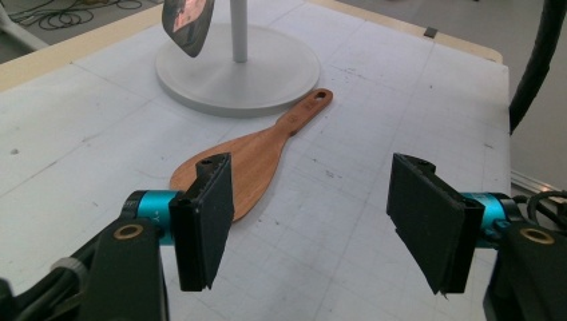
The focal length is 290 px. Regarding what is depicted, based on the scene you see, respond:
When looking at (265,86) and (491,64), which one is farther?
(491,64)

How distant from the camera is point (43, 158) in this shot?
254mm

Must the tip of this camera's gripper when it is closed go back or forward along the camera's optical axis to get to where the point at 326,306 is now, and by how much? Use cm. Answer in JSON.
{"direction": "forward", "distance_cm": 8.3}

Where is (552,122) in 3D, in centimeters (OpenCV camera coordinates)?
(102.2, -14.5, 109.3)

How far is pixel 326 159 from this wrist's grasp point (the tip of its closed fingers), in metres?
0.177

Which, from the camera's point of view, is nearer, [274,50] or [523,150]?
[274,50]

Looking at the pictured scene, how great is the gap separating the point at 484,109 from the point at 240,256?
36.7 centimetres

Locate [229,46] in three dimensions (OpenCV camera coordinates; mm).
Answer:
(-74, -156, 394)

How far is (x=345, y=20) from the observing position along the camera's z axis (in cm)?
52.2

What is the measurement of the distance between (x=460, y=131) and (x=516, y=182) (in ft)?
3.652

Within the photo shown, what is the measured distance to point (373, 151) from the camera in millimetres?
302

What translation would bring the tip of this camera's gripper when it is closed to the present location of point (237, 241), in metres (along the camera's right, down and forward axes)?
(-0.045, 0.054, 0.108)

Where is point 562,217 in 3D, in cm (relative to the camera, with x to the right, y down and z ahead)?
(97.8, 20.0, 101.3)

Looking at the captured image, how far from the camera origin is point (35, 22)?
161.2 centimetres

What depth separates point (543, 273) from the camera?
51 mm

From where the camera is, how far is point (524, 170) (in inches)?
47.37

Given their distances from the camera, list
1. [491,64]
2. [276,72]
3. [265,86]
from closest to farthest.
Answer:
[265,86]
[276,72]
[491,64]

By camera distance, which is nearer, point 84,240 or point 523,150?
point 84,240

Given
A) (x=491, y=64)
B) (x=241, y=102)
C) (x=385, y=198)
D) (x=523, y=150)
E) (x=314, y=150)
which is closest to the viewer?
(x=385, y=198)

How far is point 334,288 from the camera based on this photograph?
0.205 meters

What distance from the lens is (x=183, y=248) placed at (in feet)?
0.245

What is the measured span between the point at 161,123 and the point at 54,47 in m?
0.224

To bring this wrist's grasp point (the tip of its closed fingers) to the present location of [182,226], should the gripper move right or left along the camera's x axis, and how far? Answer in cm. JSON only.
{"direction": "left", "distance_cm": 3.5}

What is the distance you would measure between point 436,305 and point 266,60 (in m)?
0.321

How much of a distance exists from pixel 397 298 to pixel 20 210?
0.947ft

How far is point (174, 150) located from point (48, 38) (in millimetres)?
1798

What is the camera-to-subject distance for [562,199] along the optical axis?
1.086 m
